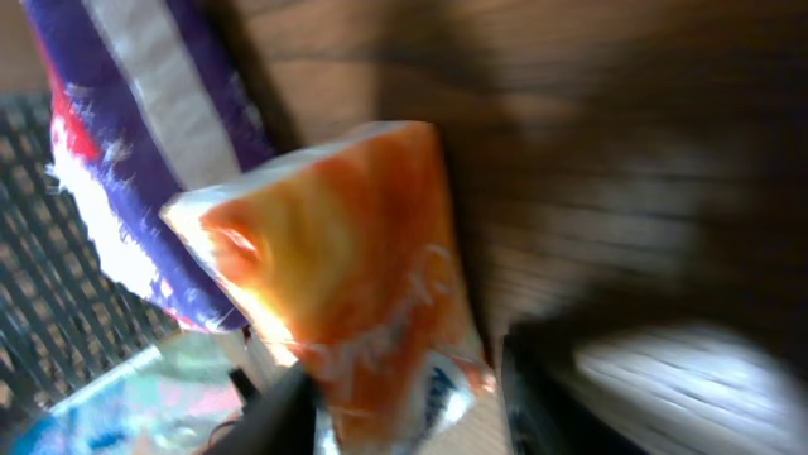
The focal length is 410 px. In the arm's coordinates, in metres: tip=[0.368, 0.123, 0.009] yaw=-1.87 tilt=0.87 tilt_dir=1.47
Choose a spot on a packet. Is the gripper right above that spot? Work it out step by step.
Packet: at (354, 278)
Spot straight below the gripper: (465, 328)
Error right in the picture ≈ -0.004 m
Error up in the picture ≈ 0.032 m
Picture right, in the arm's axes = (cos(yaw), sin(yaw)) = (cos(-1.87), sin(-1.87)) = (-0.295, -0.956)
Picture up, in the arm's axes = (-sin(yaw), cos(yaw)) = (0.956, -0.295)
Move = error right · picture right + error up · picture up = -0.004 · (-0.295, -0.956) + 0.032 · (0.956, -0.295) = (0.032, -0.006) m
Target = tip + move = (0.368, 0.123) + (0.032, -0.006) = (0.400, 0.117) m
Distance to move = √(0.032² + (-0.006)²) = 0.033 m
Lined up (within 0.02 m)? 0.033 ≥ 0.02, so no
